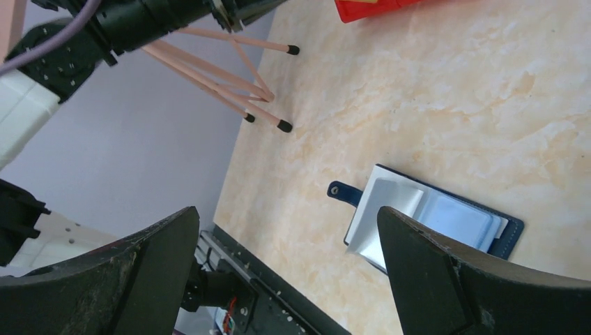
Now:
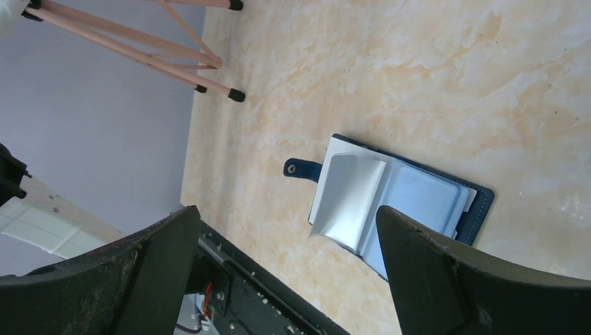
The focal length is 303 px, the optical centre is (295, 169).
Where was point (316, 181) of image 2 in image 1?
[355, 205]
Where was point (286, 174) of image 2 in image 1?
[329, 194]
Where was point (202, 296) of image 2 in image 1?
[224, 312]
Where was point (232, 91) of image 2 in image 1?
[281, 122]
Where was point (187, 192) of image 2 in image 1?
[221, 211]
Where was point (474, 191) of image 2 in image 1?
[505, 220]
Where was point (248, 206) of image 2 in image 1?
[283, 227]
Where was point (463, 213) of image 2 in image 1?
[495, 239]
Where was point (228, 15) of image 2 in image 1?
[284, 58]
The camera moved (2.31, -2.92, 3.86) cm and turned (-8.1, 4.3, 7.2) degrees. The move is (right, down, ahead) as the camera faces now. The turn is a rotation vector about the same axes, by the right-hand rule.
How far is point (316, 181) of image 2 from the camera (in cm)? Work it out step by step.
Match in image 1: (355, 205)
Lens distortion: small
Without the rotation = (355, 205) rotated by (8.1, -4.3, -7.2) degrees = (333, 156)
Disparity in y = 156 - 181 = -25 px
Pixels from centre = 156 - 169 = -13 px
Depth = (focal length * move down - pixels from centre * move ahead) / disparity = (303 * (-2.92) - (-13) * 3.86) / (-25) = (-884.76 - (-50.18)) / (-25) = -834.58 / (-25) = 33.4 cm
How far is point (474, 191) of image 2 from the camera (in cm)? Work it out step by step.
Match in image 1: (505, 220)
Lens distortion: small
Without the rotation = (505, 220) rotated by (8.1, -4.3, -7.2) degrees = (473, 152)
Disparity in y = 152 - 191 = -39 px
Pixels from centre = 152 - 169 = -17 px
Depth = (focal length * move down - pixels from centre * move ahead) / disparity = (303 * (-2.92) - (-17) * 3.86) / (-39) = (-884.76 - (-65.62)) / (-39) = -819.14 / (-39) = 21.0 cm
